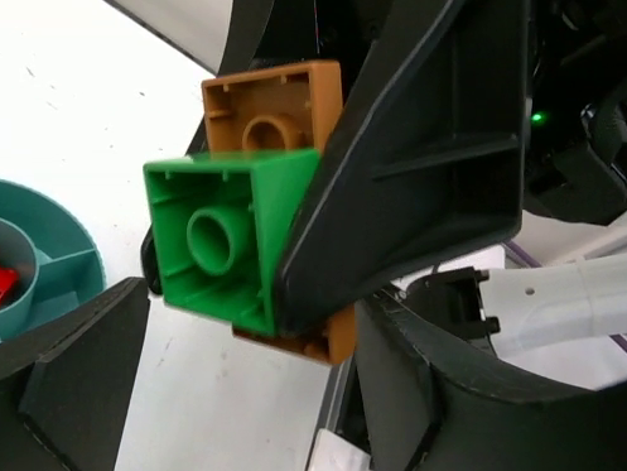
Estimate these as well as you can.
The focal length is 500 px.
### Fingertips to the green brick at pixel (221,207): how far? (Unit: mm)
Roughly 56 millimetres.

